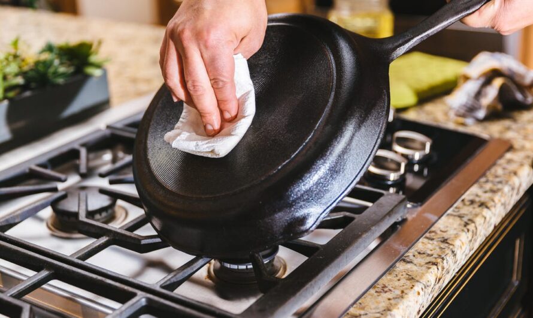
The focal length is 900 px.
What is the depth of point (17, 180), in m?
1.23
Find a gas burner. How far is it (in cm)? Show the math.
Location: (93, 212)
Opposite edges: (47, 221), (121, 206)
Apparent size = sqrt((121 - 47)**2 + (221 - 206)**2) = 76 px
Real size ~ 9.5 cm
Distance = focal length * real size / apparent size = 900 * 9.5 / 76 = 112.5 cm
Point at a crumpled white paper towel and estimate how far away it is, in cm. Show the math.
Location: (228, 132)
Opposite edges: (185, 151), (252, 86)
Apparent size = sqrt((252 - 185)**2 + (151 - 86)**2) = 93 px
Real size ~ 10.4 cm
Distance = focal length * real size / apparent size = 900 * 10.4 / 93 = 100.6 cm
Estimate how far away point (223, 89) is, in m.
0.98
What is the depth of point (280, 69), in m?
1.06
